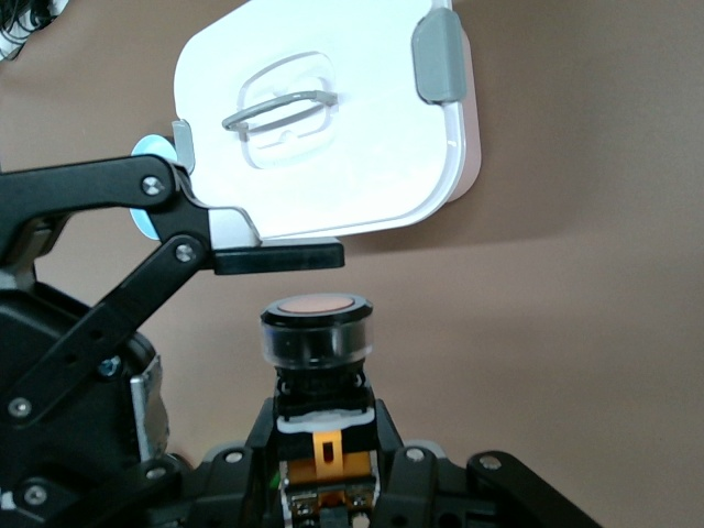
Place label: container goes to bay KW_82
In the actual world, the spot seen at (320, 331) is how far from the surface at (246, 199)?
About 13.7 inches.
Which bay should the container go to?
KW_82
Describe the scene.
A black robotic gripper reaches in from the lower left and bottom of the view, with a round suction-cup-like part in the middle. Beyond it, a white lidded container with a grey handle and grey clips sits on a plain brown surface. Some dark cables are visible in the top left corner.
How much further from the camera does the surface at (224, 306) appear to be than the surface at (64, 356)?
About 24.0 inches.
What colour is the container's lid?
White
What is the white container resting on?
It is resting on a plain brown surface.
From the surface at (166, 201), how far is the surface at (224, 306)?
About 24.9 inches.
